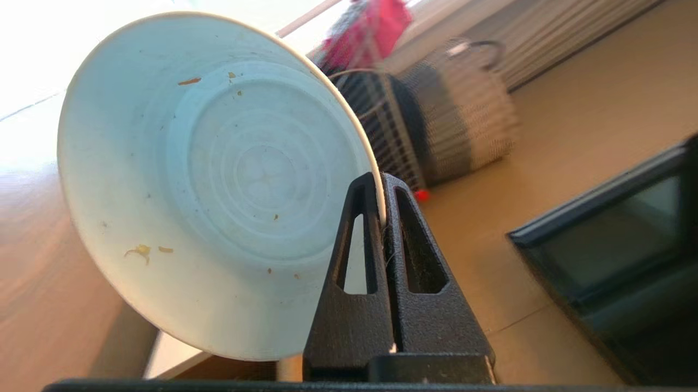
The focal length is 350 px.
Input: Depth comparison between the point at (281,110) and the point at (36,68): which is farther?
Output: the point at (36,68)
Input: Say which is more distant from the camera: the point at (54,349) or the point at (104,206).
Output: the point at (54,349)
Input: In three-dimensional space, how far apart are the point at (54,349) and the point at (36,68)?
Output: 31 inches
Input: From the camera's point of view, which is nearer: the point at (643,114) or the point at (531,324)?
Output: the point at (531,324)
